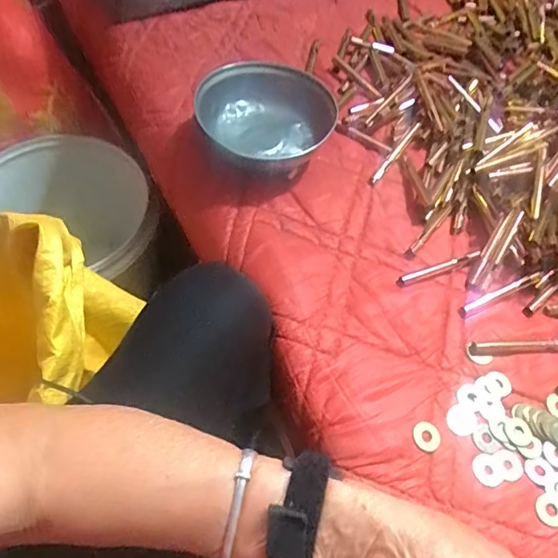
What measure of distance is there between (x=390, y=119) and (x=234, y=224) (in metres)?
0.224

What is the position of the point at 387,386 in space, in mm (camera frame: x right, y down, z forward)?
(88, 87, 393)

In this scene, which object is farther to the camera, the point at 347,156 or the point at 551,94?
the point at 551,94

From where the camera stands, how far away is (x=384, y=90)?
55.3 centimetres

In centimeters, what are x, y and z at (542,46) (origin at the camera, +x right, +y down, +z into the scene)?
(34.3, -30.4, 63.3)

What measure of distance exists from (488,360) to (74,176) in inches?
28.06

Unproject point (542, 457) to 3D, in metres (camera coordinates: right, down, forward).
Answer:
(0.204, 0.138, 0.375)

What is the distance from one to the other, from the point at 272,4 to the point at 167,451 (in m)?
0.602

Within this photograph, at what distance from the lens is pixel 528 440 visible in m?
0.382

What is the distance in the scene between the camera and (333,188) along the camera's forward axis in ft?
1.635

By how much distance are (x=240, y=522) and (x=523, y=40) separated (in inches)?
27.14

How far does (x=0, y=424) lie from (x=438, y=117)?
0.503 m

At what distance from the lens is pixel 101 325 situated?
1.762ft

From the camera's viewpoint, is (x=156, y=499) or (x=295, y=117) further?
(x=295, y=117)

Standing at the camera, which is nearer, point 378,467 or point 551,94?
point 378,467

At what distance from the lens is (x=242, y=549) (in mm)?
269

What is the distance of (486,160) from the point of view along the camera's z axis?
49.3 cm

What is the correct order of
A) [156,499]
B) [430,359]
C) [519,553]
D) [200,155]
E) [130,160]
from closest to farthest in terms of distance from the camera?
[156,499], [519,553], [430,359], [200,155], [130,160]

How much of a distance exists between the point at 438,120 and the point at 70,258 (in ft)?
1.372

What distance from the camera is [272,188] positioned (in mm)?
486

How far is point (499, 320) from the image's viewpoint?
43.9 cm

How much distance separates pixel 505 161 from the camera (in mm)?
493

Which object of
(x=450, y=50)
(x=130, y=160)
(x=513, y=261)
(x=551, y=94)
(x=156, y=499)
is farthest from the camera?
(x=130, y=160)
